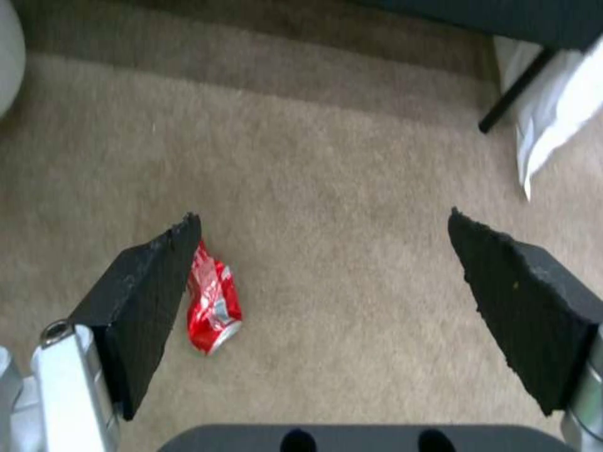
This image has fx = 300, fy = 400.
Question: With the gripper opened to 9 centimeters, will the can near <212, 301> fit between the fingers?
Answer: Yes.

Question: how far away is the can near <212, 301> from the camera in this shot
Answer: 40.9 centimeters.

